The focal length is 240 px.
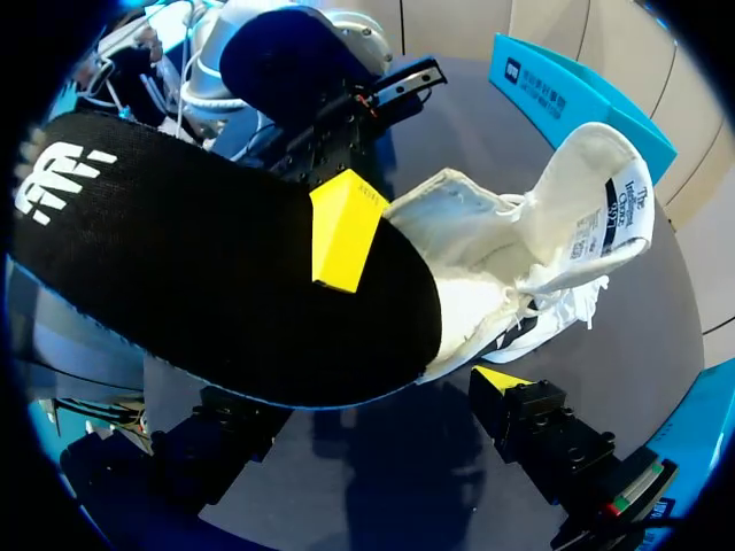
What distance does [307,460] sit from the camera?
0.16 m

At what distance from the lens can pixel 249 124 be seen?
0.37 m

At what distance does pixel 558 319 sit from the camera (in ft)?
0.47

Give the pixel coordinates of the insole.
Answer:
(208, 264)

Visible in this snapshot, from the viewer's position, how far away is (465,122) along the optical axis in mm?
307

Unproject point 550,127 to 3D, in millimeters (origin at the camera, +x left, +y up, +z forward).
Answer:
(-277, 257, 268)

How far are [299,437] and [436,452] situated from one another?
11.5cm

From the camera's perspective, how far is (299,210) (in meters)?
0.08

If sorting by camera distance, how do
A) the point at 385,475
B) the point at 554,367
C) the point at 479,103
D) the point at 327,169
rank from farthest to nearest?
1. the point at 479,103
2. the point at 554,367
3. the point at 385,475
4. the point at 327,169

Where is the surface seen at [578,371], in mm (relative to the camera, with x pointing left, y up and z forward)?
(-187, -85, 165)

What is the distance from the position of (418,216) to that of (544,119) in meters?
0.39

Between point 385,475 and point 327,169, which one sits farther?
point 385,475

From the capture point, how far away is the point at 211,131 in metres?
1.48

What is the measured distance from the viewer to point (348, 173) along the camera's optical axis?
0.08 metres

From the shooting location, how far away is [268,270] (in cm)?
6.4

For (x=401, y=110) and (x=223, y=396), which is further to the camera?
(x=401, y=110)

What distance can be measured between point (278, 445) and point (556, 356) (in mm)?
263

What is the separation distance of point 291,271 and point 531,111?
490 mm
